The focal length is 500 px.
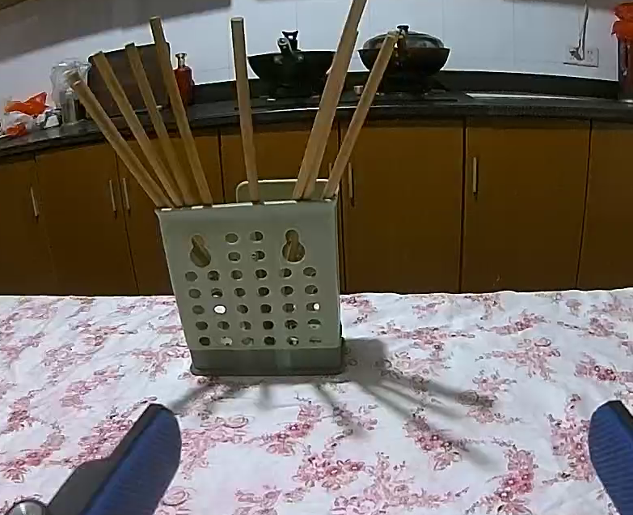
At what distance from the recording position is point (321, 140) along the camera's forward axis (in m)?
0.309

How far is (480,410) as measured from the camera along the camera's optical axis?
33.3cm

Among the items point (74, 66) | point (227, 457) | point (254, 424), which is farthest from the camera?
point (74, 66)

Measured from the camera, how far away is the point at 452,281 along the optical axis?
5.280ft

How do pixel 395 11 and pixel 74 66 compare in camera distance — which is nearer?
pixel 395 11

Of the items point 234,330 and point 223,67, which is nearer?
point 234,330

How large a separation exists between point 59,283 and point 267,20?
135.5 cm

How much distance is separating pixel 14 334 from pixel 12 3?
235.5 cm

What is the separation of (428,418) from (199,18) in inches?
81.28

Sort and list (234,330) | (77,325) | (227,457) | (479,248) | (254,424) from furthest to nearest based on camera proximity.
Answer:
(479,248), (77,325), (234,330), (254,424), (227,457)

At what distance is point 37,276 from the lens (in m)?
1.801

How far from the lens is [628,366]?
14.06 inches

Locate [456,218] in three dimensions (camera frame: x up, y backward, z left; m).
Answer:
(0.126, -1.531, -0.441)

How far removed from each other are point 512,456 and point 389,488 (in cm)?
8.3

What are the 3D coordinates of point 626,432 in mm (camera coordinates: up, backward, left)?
(-39, -89, -67)

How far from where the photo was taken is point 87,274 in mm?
1764

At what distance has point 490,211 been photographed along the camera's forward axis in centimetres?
151.0

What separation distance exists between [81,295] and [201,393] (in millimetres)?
1651

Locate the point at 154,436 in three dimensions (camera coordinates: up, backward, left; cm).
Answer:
(-4.0, -10.6, 3.9)

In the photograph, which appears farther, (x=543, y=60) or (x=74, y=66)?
(x=74, y=66)

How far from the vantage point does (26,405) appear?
36.4 centimetres

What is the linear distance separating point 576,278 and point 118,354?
5.075 ft

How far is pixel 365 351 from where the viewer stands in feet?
1.396
